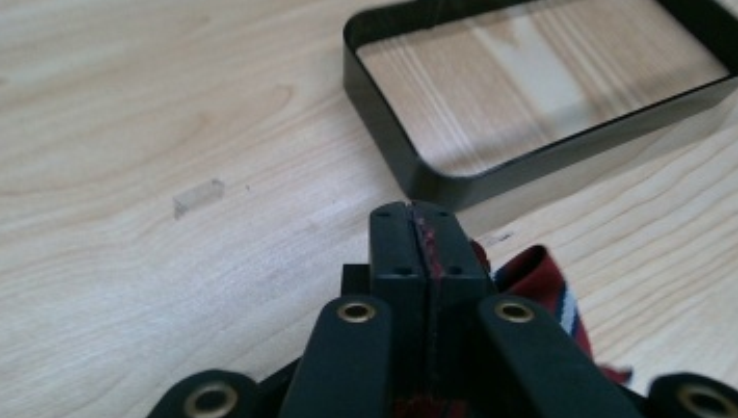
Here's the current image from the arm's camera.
- From where this photo was taken, how far away is the point at (96, 44)? Measure in cm.
- ~22.0 cm
- the camera and the point at (11, 5) less than 13 cm apart? (Y/N)
- N
- distance camera the point at (337, 283)
Measure in cm.
- ~17.7 cm
- In terms of depth, which comes first from the camera: the point at (98, 240) or the point at (333, 150)?
- the point at (98, 240)
